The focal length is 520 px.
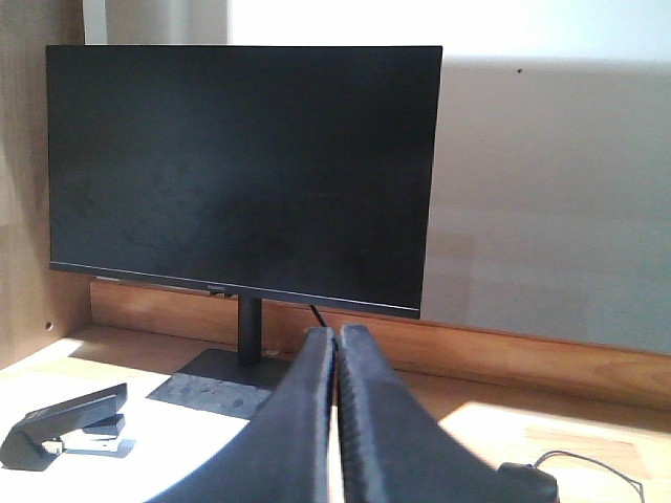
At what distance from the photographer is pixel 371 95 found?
2.021ft

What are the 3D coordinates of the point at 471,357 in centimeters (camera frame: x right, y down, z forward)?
(20.8, 19.5, 81.5)

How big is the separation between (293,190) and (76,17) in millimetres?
507

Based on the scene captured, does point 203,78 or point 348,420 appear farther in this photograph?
point 203,78

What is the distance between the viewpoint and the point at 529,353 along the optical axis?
795 millimetres

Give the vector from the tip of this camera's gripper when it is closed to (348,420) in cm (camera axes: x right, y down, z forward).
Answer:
(0.2, 0.4, -2.6)

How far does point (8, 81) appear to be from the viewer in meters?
0.740

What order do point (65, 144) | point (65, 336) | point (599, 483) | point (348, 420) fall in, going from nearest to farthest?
point (348, 420)
point (599, 483)
point (65, 144)
point (65, 336)

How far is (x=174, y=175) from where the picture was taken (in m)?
0.687

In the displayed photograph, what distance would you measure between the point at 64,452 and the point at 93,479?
6.1cm

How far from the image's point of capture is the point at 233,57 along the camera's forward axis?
2.131 ft

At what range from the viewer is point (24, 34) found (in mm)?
754

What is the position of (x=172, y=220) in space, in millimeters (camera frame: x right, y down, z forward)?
(-223, -18, 695)

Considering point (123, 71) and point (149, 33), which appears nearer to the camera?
point (123, 71)

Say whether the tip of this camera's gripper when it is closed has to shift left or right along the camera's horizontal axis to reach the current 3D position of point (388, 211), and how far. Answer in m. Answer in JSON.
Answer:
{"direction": "right", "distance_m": 0.061}

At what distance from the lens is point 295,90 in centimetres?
63.6

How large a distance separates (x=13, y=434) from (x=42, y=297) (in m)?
0.324

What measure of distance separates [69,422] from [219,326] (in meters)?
0.352

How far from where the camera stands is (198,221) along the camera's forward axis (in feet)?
2.251

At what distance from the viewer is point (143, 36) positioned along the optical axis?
39.13 inches

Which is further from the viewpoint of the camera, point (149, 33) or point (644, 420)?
point (149, 33)

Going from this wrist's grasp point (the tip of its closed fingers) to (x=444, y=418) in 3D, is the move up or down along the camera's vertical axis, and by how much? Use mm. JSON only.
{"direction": "down", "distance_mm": 223}

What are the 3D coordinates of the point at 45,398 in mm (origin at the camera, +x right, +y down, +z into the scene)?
(-395, 223, 702)

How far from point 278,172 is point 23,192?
16.45 inches

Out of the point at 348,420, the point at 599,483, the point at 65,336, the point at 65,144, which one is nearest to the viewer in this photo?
the point at 348,420

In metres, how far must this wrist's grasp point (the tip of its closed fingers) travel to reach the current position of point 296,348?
0.775

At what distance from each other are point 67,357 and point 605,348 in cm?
82.4
